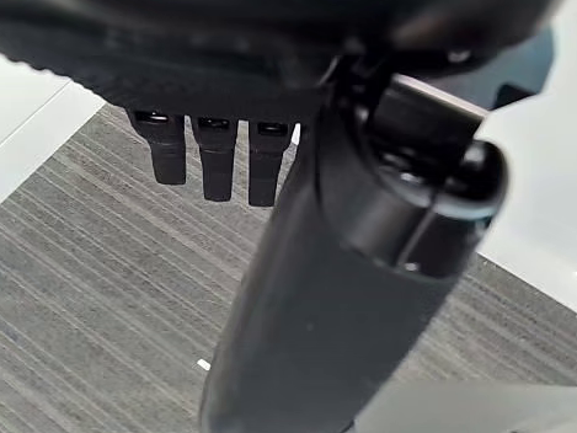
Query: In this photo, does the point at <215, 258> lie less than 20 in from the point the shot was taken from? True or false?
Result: False
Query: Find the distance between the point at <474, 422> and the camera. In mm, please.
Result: Depth: 103 mm.
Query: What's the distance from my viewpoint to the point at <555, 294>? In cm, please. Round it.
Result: 65 cm or so.
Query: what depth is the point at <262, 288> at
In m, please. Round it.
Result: It's roughly 0.07 m from the lens.
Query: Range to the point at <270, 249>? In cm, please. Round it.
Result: It's roughly 7 cm from the lens.
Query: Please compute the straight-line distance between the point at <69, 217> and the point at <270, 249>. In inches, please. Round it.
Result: Best guess: 29 in.
